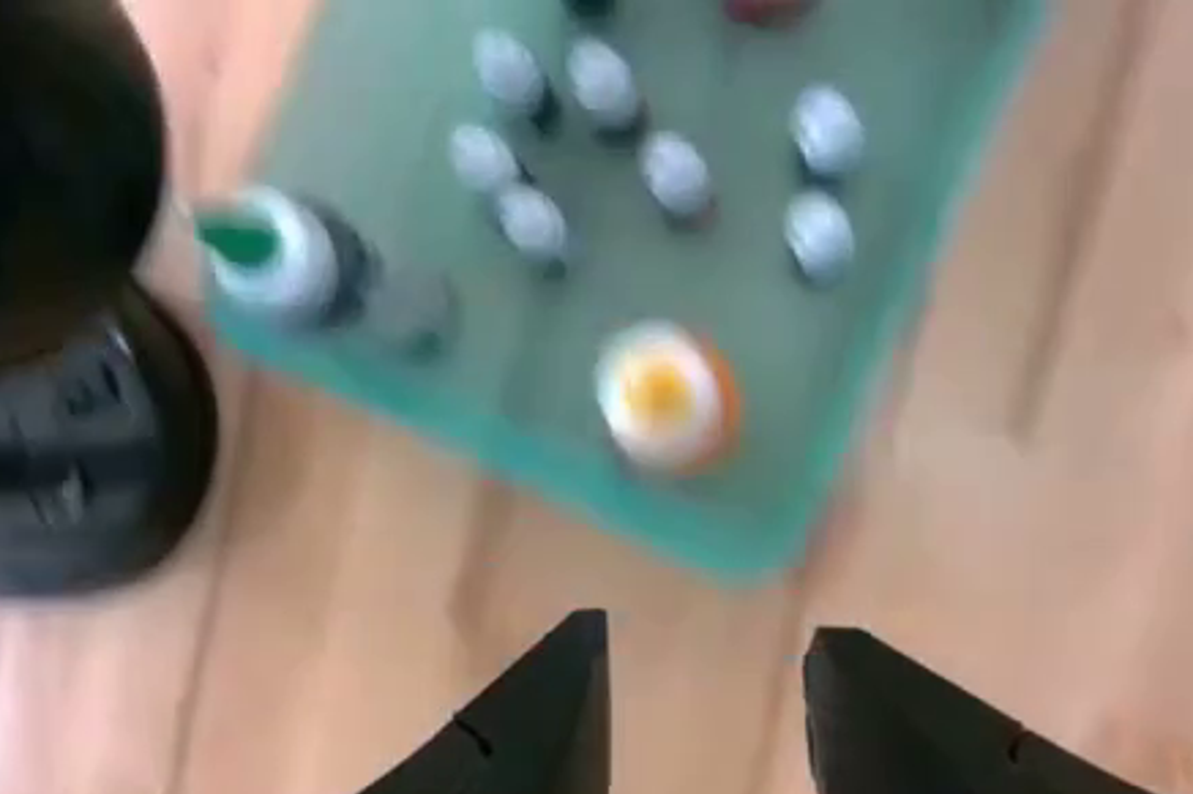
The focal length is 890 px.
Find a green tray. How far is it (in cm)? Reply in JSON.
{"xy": [924, 55], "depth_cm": 28.5}
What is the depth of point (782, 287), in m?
0.295
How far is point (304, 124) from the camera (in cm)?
31.8
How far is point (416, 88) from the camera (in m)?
0.311
